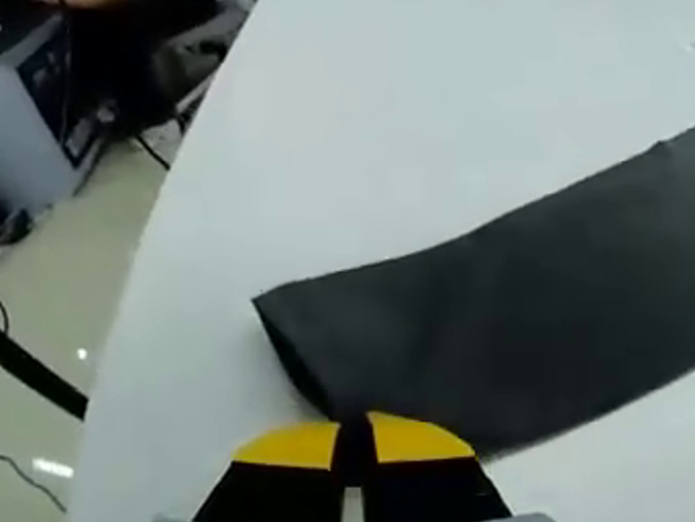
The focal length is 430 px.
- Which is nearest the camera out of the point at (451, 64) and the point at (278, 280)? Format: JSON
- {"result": "point at (278, 280)"}
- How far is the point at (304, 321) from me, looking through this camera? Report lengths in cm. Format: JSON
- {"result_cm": 17.0}
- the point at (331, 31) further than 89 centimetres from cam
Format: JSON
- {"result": false}
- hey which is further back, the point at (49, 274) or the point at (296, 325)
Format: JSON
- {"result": "point at (49, 274)"}
